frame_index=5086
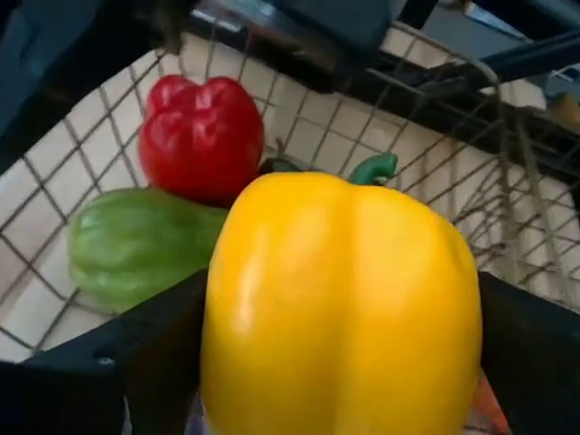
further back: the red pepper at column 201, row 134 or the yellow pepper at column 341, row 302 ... the red pepper
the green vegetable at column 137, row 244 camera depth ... 18.8 centimetres
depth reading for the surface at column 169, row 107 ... 21.5 centimetres
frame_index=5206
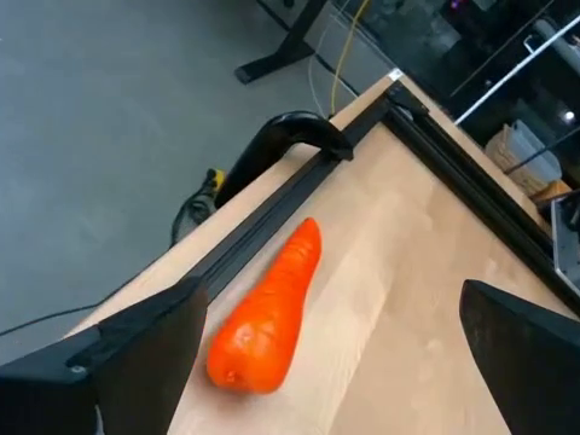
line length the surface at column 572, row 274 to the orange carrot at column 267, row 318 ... 44.2 centimetres
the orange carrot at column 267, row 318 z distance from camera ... 19.9 centimetres
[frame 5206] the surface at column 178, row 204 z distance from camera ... 122.4 centimetres
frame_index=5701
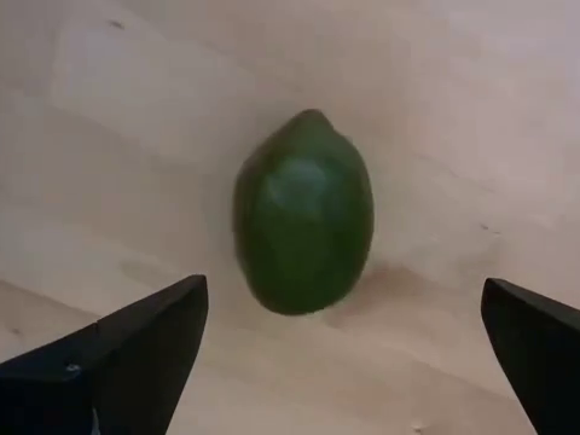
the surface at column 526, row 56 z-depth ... 14.5 centimetres
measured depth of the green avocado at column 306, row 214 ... 12.8 centimetres
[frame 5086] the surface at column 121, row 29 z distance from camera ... 11.6 centimetres
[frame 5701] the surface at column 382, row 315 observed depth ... 19.4 centimetres
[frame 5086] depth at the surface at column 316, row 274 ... 8.6 centimetres
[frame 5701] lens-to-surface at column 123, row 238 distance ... 19.0 centimetres
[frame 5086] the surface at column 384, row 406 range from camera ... 8.2 centimetres
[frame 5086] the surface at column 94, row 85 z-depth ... 12.5 centimetres
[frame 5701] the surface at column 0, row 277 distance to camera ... 20.4 centimetres
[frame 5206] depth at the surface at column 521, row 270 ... 44.5 centimetres
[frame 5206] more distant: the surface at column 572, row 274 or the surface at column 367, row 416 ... the surface at column 572, row 274
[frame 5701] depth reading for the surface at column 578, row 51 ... 14.2 centimetres
